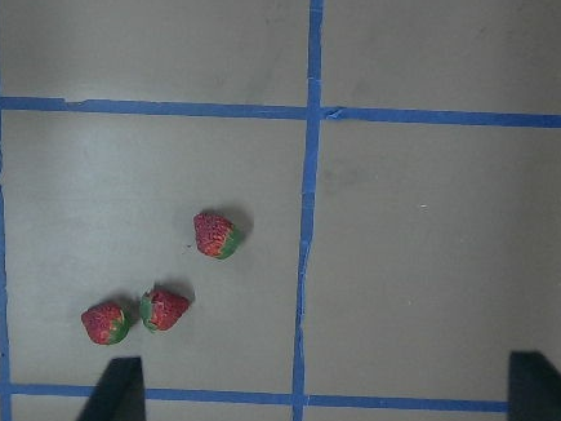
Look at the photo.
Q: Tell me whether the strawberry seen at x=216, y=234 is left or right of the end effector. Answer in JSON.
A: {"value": "left"}
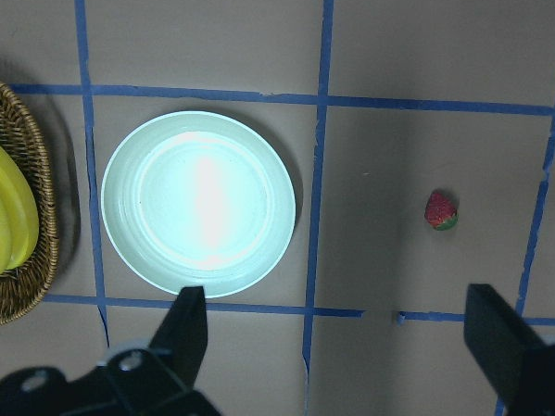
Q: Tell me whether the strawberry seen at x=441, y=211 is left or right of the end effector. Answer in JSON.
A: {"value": "right"}
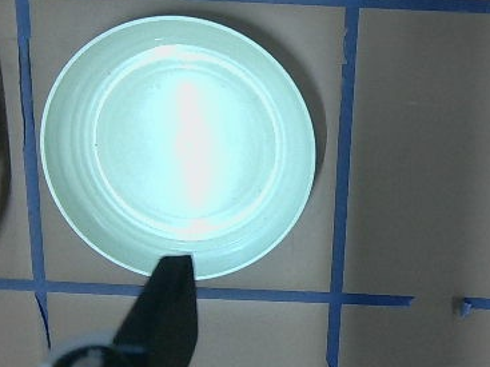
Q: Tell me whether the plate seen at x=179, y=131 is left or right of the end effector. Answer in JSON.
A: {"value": "left"}
